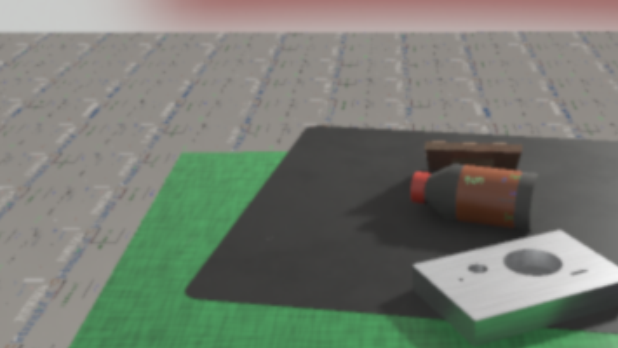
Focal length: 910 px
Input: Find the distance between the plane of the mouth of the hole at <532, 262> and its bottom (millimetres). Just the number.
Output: 16
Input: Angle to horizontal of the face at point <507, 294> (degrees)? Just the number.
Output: 0
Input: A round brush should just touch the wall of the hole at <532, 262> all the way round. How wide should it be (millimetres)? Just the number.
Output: 50
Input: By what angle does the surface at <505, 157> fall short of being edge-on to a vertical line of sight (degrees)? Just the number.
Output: 54
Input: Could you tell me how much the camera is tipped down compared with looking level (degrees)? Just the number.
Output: 22
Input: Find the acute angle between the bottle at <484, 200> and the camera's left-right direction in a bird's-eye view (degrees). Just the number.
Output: 23
